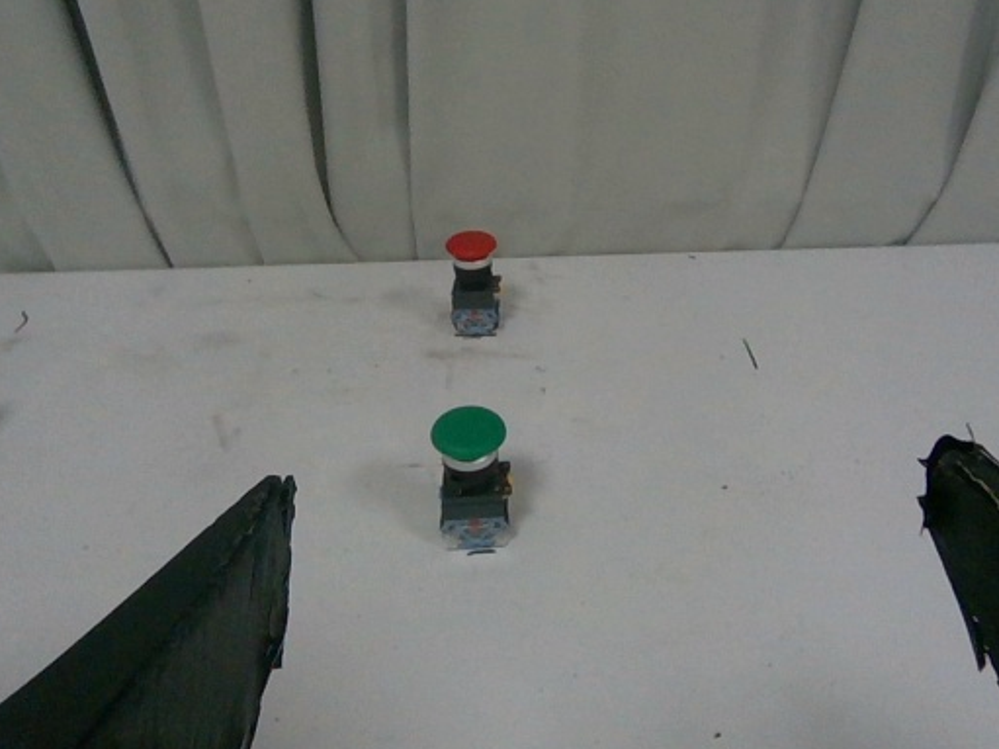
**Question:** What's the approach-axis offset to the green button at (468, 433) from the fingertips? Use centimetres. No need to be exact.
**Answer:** 23 centimetres

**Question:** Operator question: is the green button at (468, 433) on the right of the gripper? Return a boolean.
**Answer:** false

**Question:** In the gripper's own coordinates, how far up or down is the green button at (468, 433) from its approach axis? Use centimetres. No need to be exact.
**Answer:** down by 18 centimetres

